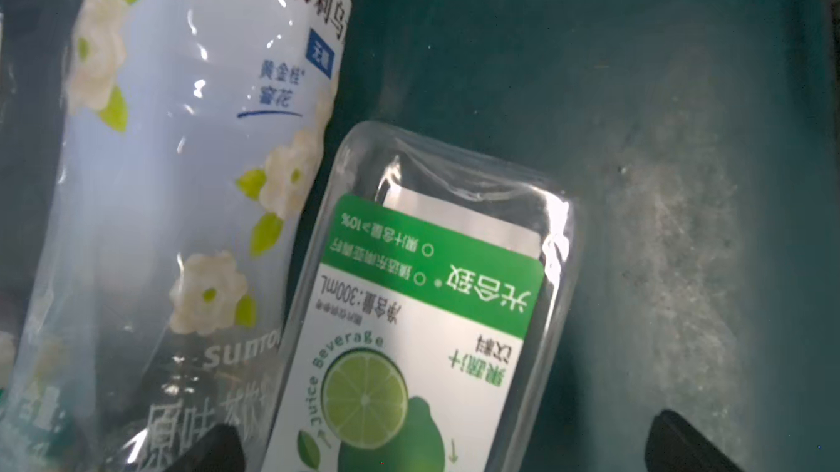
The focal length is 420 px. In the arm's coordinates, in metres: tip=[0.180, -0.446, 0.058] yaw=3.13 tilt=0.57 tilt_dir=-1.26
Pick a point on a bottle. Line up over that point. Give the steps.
Bottle: at (208, 32)
Going straight down, the gripper lands at: (434, 429)
Gap right in the picture ≈ -0.050 m
Gap up in the picture ≈ 0.086 m
Picture right, in the arm's axes = (cos(yaw), sin(yaw)) = (cos(3.13), sin(3.13)) = (-1.000, 0.012)
Picture up, in the arm's axes = (-sin(yaw), cos(yaw)) = (-0.012, -1.000)
Move = gap right · picture right + gap up · picture up = -0.050 · (-1.000, 0.012) + 0.086 · (-0.012, -1.000) = (0.049, -0.087) m
Target = tip + move = (0.180, -0.446) + (0.049, -0.087) = (0.229, -0.533) m
Distance to move = √(0.049² + (-0.087)²) = 0.100 m
Already lined up (within 0.02 m)? 0.100 ≥ 0.02, so no
